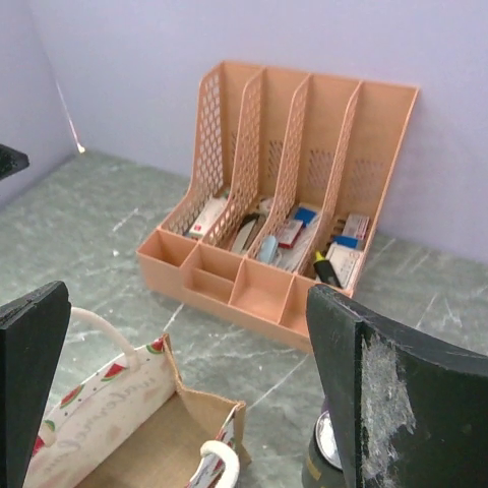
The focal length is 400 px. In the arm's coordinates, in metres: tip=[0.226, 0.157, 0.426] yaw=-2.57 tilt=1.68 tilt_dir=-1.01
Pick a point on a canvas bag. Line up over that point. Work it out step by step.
Canvas bag: pixel (130, 429)
Going straight down, the gripper lands at: (220, 461)
Gap right in the picture ≈ -0.123 m
Gap up in the picture ≈ 0.099 m
Picture right, in the arm's axes = (cos(yaw), sin(yaw)) = (cos(-2.57), sin(-2.57)) = (-0.841, -0.541)
Picture up, in the arm's axes = (-sin(yaw), cos(yaw)) = (0.541, -0.841)
Move = gap right × picture right + gap up × picture up = -0.123 × (-0.841, -0.541) + 0.099 × (0.541, -0.841) = (0.157, -0.017) m
Target = tip + move = (0.226, 0.157) + (0.157, -0.017) = (0.383, 0.140) m
Distance to move = √(0.157² + (-0.017)²) = 0.158 m
Lined up already (within 0.02 m)? 0.158 ≥ 0.02, so no
